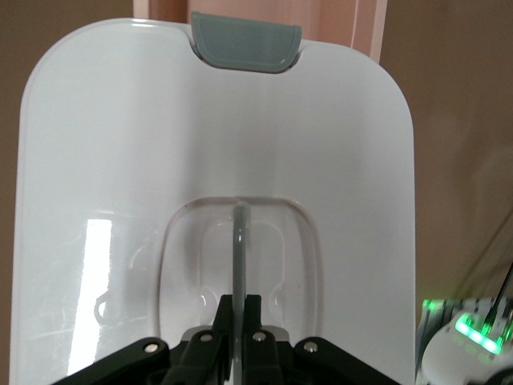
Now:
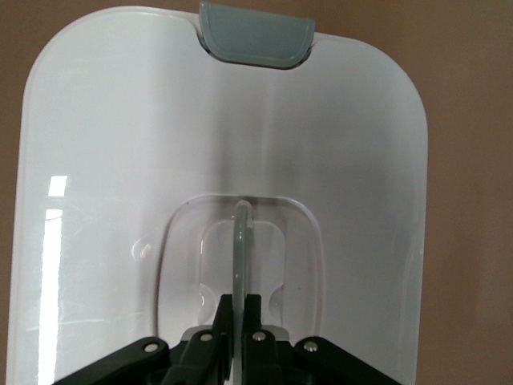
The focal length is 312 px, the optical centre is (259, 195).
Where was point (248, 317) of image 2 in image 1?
on the gripper
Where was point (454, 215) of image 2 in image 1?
[422, 21]
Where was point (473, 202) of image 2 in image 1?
[438, 12]
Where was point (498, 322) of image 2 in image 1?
[448, 116]
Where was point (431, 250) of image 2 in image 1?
[402, 49]
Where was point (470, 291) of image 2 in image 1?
[429, 88]
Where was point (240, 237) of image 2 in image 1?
moved
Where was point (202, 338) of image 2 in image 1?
on the gripper
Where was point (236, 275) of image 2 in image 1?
moved
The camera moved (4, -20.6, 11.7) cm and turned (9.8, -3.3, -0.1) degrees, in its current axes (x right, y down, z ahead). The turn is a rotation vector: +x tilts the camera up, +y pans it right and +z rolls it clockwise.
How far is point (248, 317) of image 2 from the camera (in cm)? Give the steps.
In image 1: it moves with the camera, so can't triangulate
Depth by eye ~ 13.6 cm
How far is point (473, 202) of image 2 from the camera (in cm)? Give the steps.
In image 1: (438, 12)
Lens distortion: small
With the camera's turn undone = (438, 12) rotated by (-9.8, 3.3, 0.1) degrees = (447, 73)
Disparity in y = 73 - 202 = -129 px
Pixels from centre = 73 - 195 = -122 px
Depth = (focal length * move down - pixels from centre * move ahead) / disparity = (312 * (-20.6) - (-122) * 11.7) / (-129) = (-6427.2 - (-1427.4)) / (-129) = -4999.8 / (-129) = 38.8 cm
